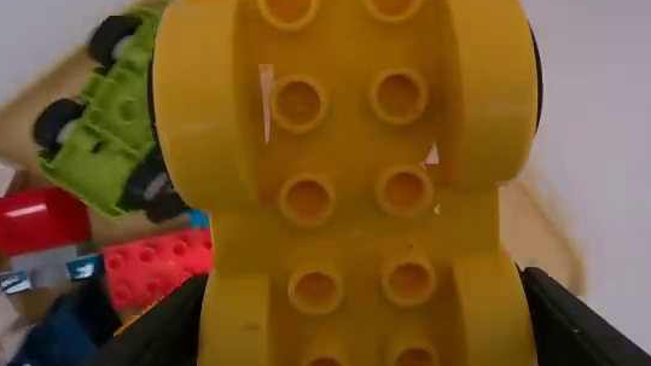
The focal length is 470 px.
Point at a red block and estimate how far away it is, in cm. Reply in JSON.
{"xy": [36, 220], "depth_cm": 22.0}
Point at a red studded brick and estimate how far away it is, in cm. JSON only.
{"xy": [157, 267], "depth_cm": 23.3}
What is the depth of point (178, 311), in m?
0.072
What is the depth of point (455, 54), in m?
0.067
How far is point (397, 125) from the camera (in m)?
0.074
